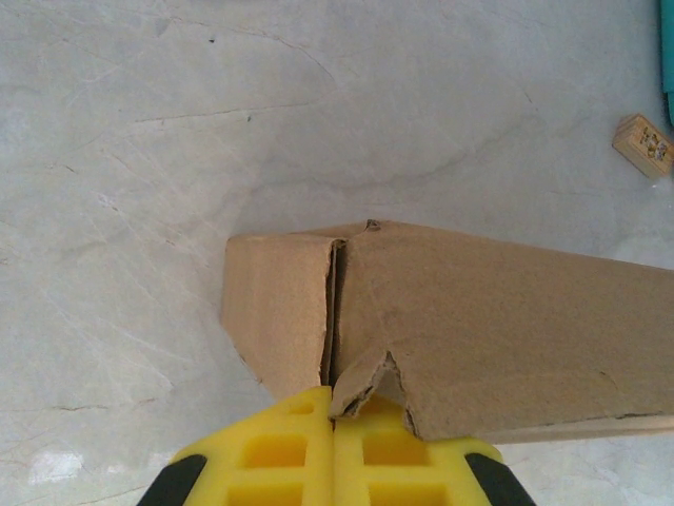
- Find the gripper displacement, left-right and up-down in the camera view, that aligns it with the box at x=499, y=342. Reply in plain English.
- Before approaching the box at x=499, y=342, the arm must first move 0.036 m right and 0.015 m up.
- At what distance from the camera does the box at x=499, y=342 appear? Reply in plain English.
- Relative to the camera, the box at x=499, y=342 sits at a depth of 0.090 m.
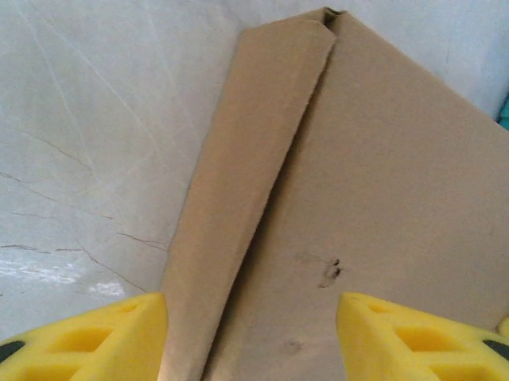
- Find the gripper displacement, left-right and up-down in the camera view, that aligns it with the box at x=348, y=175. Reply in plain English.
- Before approaching the box, the arm must first move 0.034 m right and 0.029 m up.
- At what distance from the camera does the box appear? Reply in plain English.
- Relative to the camera, the box sits at a depth of 0.111 m.
